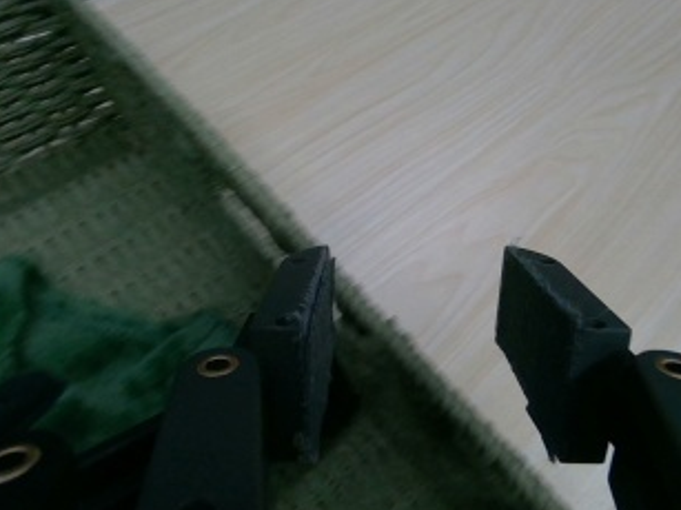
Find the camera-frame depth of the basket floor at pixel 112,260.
About 27.6 cm.
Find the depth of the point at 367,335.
About 14.6 cm.
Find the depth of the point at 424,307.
About 26.7 cm.
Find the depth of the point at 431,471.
About 20.5 cm.
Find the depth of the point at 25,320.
About 24.0 cm.
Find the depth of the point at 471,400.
About 24.2 cm.
